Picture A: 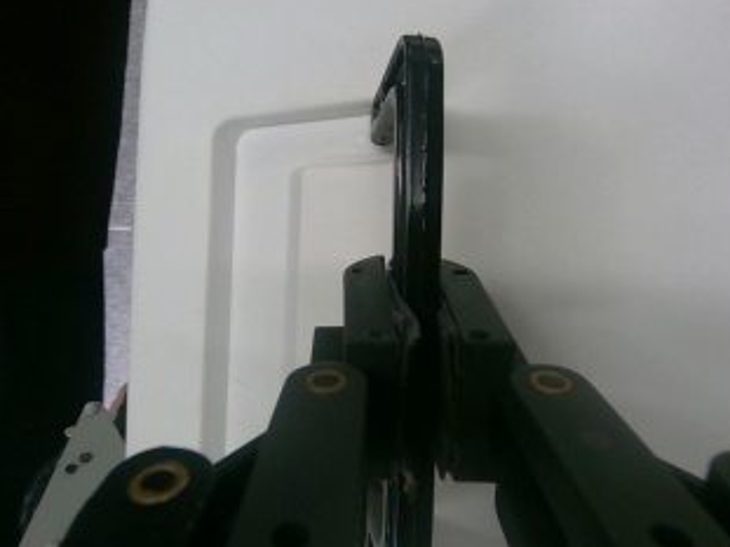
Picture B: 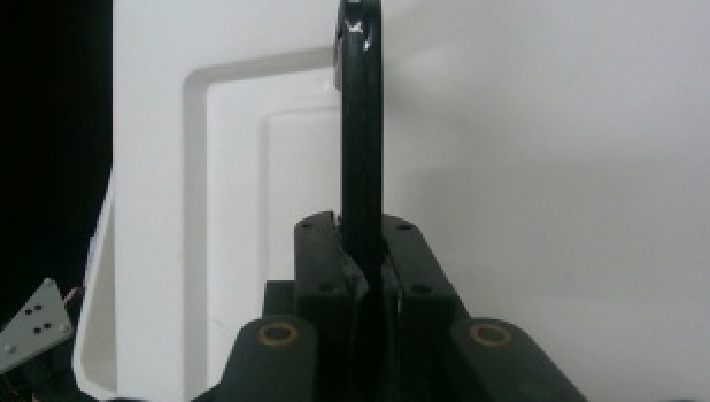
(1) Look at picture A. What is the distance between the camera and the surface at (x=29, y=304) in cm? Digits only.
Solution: 95.4
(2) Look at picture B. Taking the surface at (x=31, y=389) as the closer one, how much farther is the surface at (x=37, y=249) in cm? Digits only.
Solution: 74.2
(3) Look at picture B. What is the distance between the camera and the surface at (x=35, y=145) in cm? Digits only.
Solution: 105.8
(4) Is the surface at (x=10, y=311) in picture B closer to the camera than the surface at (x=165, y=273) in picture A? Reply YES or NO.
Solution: NO
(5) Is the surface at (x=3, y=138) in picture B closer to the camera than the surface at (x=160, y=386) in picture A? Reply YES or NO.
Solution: NO
